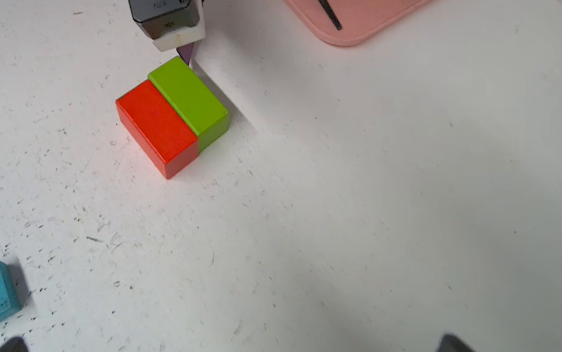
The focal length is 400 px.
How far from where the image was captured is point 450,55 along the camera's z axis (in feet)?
1.266

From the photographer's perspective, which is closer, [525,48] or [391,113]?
[391,113]

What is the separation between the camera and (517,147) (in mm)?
362

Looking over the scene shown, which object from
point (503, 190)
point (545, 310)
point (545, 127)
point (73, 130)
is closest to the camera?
point (73, 130)

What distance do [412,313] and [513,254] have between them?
0.093 metres

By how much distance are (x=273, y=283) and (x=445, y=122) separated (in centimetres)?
19.6

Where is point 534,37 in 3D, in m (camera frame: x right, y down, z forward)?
(0.246, -0.129, 0.417)

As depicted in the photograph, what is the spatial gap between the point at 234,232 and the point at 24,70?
0.205m

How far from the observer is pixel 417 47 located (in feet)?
1.252

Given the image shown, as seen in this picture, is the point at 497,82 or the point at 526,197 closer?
the point at 526,197

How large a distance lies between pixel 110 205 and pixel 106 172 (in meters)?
0.024

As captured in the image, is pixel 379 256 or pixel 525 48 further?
pixel 525 48

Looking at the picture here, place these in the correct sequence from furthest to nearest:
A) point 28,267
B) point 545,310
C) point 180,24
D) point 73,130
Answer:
1. point 545,310
2. point 73,130
3. point 28,267
4. point 180,24

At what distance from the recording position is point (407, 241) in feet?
1.020

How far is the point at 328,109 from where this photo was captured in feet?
1.110

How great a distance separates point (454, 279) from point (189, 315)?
0.185 meters

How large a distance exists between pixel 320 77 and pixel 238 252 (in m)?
0.157

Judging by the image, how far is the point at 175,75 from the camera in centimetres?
28.6

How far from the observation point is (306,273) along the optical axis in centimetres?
28.7

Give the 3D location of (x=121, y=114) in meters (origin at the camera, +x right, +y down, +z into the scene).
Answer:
(-0.115, -0.041, 0.275)

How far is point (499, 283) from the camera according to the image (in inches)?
12.38

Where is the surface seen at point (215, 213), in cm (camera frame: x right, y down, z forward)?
(-4.8, 2.4, 28.8)

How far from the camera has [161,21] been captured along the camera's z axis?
19.3 cm
